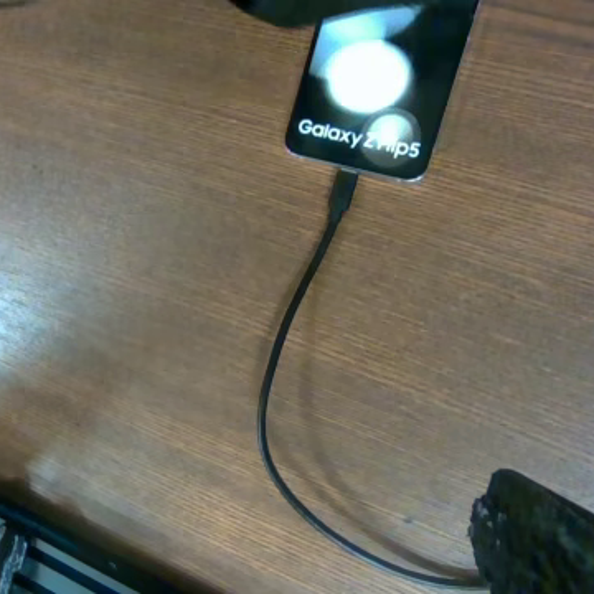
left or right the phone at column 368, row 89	right
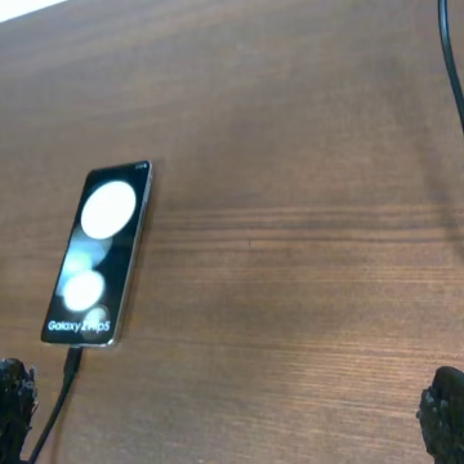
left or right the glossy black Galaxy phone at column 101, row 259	left
